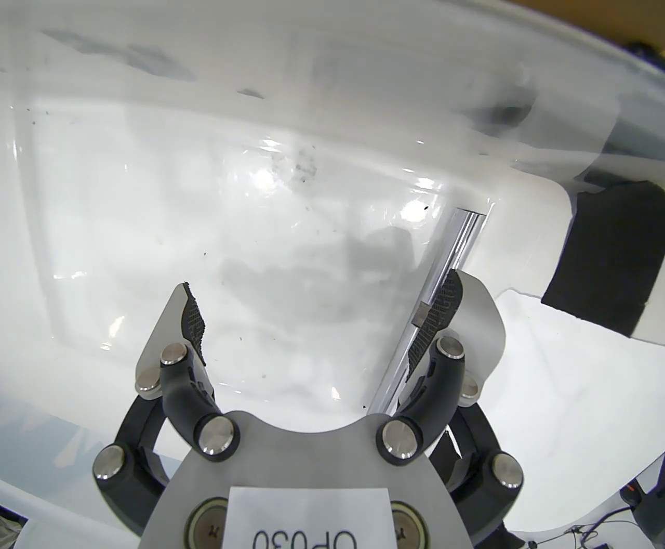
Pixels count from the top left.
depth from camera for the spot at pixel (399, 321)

0.157 meters

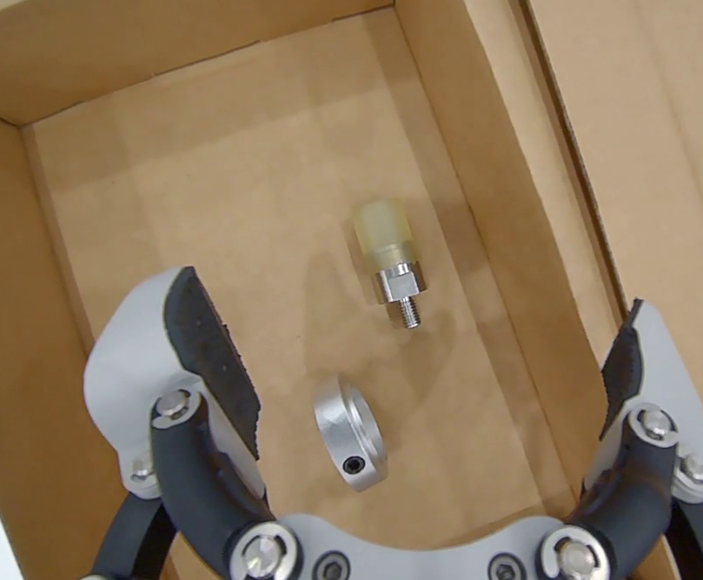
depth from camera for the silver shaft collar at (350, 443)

0.161 meters

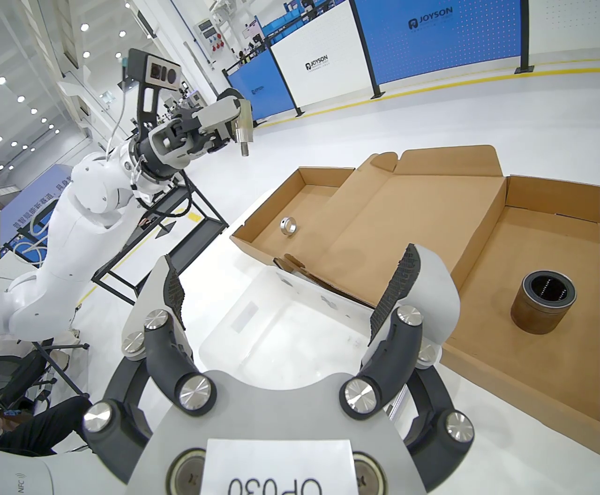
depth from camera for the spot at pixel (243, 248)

0.644 meters

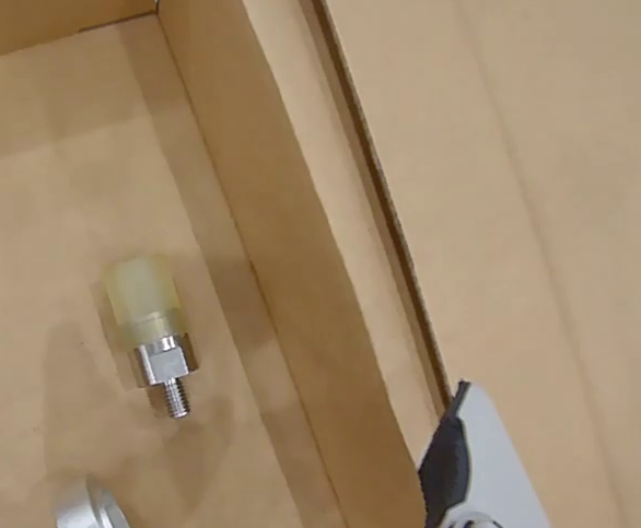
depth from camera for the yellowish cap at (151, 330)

0.179 meters

